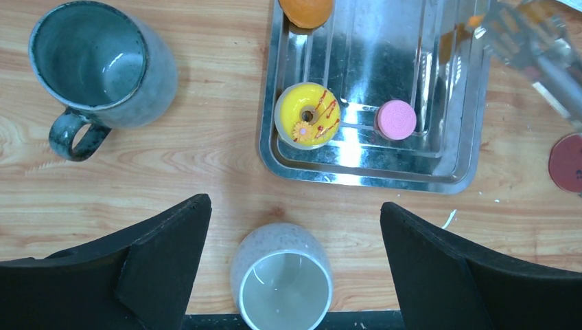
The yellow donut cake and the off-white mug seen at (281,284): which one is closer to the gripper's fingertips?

the yellow donut cake

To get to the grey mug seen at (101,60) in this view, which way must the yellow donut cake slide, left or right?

left

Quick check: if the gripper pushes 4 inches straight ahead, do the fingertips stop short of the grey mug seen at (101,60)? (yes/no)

yes

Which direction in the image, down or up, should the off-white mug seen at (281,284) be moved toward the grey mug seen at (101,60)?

up

